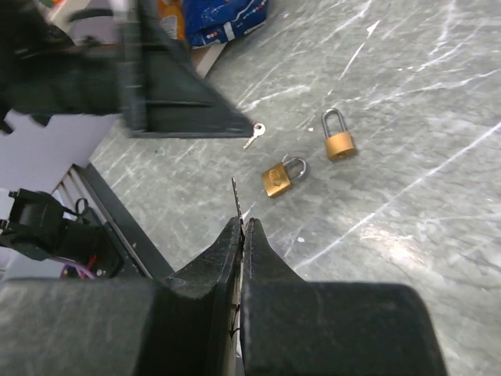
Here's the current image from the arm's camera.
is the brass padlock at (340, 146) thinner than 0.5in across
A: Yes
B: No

B

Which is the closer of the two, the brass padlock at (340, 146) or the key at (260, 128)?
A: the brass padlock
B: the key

A

